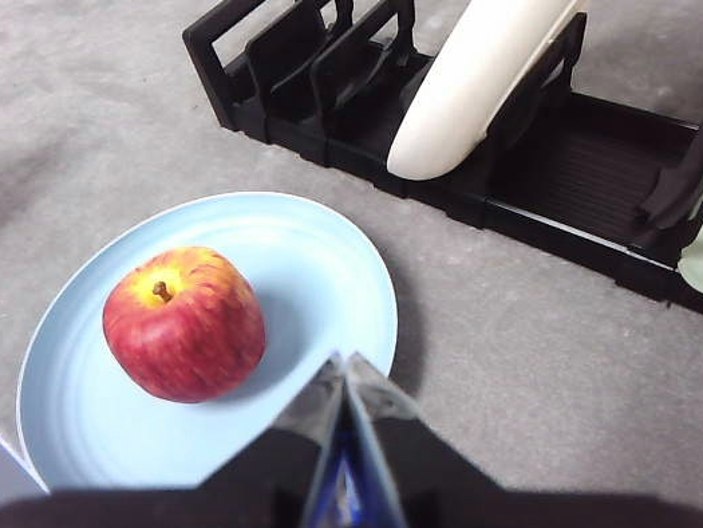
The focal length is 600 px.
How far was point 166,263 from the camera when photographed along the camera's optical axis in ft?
0.94

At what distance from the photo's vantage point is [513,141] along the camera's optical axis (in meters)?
0.35

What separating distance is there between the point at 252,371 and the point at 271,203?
113 mm

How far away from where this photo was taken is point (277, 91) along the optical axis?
0.42 metres

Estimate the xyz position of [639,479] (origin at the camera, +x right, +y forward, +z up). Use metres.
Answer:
(0.121, 0.259, -0.091)

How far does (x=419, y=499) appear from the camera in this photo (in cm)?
6.9

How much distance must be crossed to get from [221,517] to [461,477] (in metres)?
0.04

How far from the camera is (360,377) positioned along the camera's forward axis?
0.12 m

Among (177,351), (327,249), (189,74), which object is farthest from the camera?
(189,74)

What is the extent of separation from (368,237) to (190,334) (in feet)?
0.46

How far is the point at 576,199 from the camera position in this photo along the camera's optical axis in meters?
0.35

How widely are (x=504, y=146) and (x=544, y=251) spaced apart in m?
0.06

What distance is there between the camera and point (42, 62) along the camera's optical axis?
56.1cm

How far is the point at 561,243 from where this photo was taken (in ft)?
1.07

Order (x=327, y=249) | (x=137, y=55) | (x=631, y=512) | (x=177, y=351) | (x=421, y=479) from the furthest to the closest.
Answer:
(x=137, y=55)
(x=327, y=249)
(x=177, y=351)
(x=421, y=479)
(x=631, y=512)

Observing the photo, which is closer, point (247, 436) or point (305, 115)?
point (247, 436)

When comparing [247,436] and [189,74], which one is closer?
[247,436]

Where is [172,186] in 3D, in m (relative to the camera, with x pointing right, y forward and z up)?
(-0.126, 0.423, 0.054)

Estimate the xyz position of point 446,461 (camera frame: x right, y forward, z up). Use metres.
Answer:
(0.014, 0.088, -0.028)

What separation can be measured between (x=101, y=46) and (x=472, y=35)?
454 mm

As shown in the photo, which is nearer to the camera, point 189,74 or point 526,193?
point 526,193

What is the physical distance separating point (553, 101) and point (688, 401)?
0.20 m

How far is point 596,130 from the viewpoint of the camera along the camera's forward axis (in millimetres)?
378
